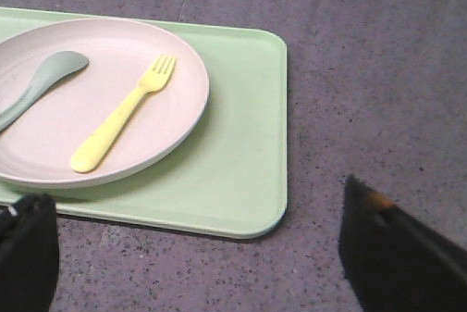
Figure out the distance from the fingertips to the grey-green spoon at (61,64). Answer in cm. 36.8 cm.
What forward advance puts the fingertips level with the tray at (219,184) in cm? 21.0 cm.
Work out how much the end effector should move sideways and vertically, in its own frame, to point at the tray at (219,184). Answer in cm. 2.1 cm to the right and 11.5 cm down.
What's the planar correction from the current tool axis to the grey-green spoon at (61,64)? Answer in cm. 13.0 cm to the left and 5.6 cm down.
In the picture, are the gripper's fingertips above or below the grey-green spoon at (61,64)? Below.
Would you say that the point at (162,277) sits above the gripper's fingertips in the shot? No.
